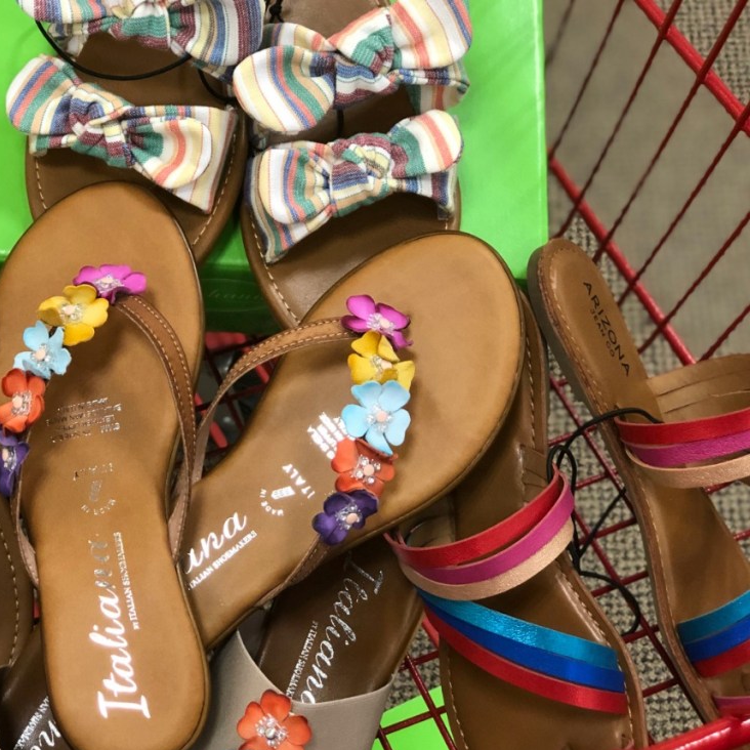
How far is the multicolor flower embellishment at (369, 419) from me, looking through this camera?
0.672 meters
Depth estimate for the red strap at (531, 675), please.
0.677 meters
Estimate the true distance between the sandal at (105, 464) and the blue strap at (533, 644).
0.201 meters
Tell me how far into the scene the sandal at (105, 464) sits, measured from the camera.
0.703 meters
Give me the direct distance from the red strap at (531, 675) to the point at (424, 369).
0.140 meters
